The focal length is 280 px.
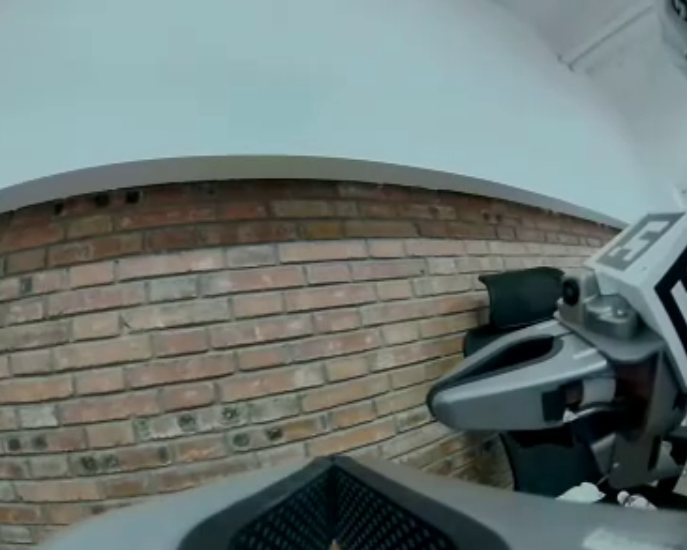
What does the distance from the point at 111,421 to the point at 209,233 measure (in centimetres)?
47.4

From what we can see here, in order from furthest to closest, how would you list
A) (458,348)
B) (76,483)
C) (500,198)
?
(500,198), (458,348), (76,483)

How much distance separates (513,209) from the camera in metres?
1.05

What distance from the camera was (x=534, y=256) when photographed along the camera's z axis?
104.8cm

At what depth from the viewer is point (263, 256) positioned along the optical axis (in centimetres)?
64.8

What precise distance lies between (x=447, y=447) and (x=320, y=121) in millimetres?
922

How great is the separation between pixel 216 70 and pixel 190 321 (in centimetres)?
56.9

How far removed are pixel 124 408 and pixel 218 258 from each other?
393mm

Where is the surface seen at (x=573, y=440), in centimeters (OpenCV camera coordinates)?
(15.2, 9.9, 13.6)

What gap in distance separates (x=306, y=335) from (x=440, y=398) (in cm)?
51.4

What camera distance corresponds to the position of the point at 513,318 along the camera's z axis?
692 mm

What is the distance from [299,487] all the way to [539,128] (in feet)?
4.63

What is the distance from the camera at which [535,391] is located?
4.81 inches

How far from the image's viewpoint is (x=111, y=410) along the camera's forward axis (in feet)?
1.44

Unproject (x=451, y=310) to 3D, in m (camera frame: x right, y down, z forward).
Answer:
(0.323, 0.100, 0.817)

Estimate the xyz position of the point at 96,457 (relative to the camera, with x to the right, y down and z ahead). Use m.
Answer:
(-0.530, 0.372, 0.395)

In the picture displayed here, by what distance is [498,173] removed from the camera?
0.82 meters

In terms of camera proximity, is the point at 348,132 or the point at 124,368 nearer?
the point at 124,368

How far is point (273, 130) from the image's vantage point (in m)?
0.56

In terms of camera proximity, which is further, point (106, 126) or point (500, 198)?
point (500, 198)

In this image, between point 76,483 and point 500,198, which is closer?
point 76,483

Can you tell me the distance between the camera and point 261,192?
68.3cm

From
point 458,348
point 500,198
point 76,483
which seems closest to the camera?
point 76,483
